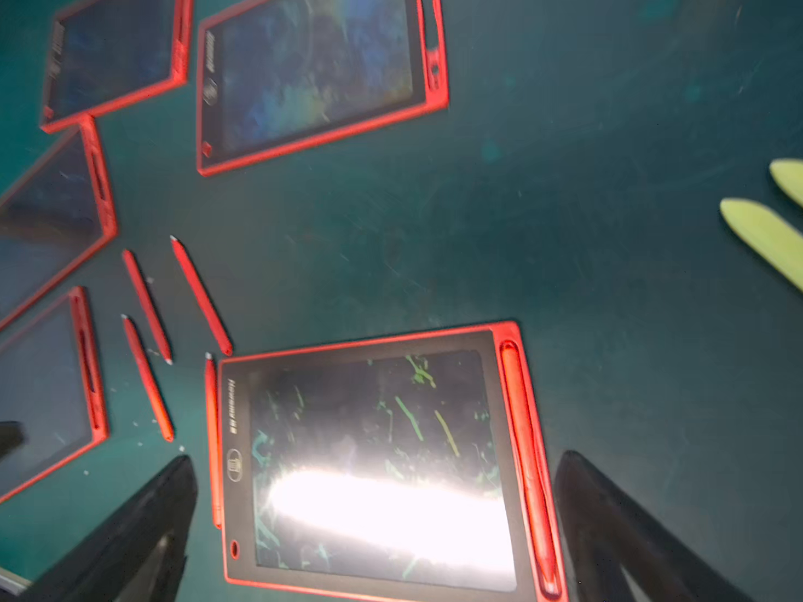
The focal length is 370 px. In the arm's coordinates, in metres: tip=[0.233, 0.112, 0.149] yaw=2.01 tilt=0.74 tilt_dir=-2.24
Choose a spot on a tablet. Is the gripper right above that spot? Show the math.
Tablet: at (324, 57)
Spot straight below the gripper: (456, 402)
Gap right in the picture ≈ -0.096 m
Gap up in the picture ≈ 0.246 m
Picture right, in the arm's axes = (cos(yaw), sin(yaw)) = (cos(2.01), sin(2.01)) = (-0.425, 0.905)
Picture up, in the arm's axes = (-sin(yaw), cos(yaw)) = (-0.905, -0.425)
Move = gap right × picture right + gap up × picture up = -0.096 × (-0.425, 0.905) + 0.246 × (-0.905, -0.425) = (-0.182, -0.191) m
New position = tip + move = (0.233, 0.112) + (-0.182, -0.191) = (0.051, -0.079) m
Length of the move = √((-0.182)² + (-0.191)²) = 0.264 m
Lined up (within 0.02 m)? 0.264 ≥ 0.02, so no
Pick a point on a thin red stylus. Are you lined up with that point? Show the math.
Thin red stylus: at (127, 256)
Spot straight below the gripper: (456, 402)
Gap right in the picture ≈ -0.304 m
Gap up in the picture ≈ 0.108 m
Picture right, in the arm's axes = (cos(yaw), sin(yaw)) = (cos(2.01), sin(2.01)) = (-0.425, 0.905)
Picture up, in the arm's axes = (-sin(yaw), cos(yaw)) = (-0.905, -0.425)
Move = gap right × picture right + gap up × picture up = -0.304 × (-0.425, 0.905) + 0.108 × (-0.905, -0.425) = (0.031, -0.321) m
New position = tip + move = (0.233, 0.112) + (0.031, -0.321) = (0.264, -0.209) m
Length of the move = √(0.031² + (-0.321)²) = 0.322 m
Lined up (within 0.02 m)? 0.322 ≥ 0.02, so no
